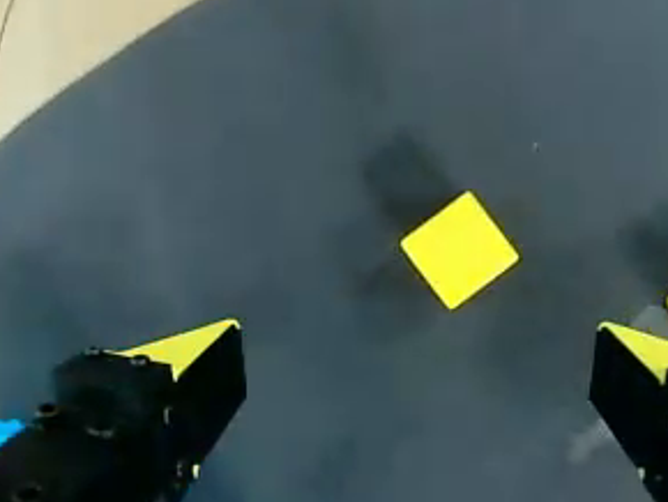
Prompt: How far is the spot at pixel (457, 383) from where the picture was taken?
Response: 194 mm.

Prompt: Which is closest to the camera between the spot at pixel (291, 378) and the spot at pixel (623, 307)?
Response: The spot at pixel (623, 307).

Prompt: What's the camera depth reading for the spot at pixel (203, 415)?
Response: 95 mm.

Prompt: Please report the distance between the lens and the spot at pixel (436, 203).
Response: 193 mm.

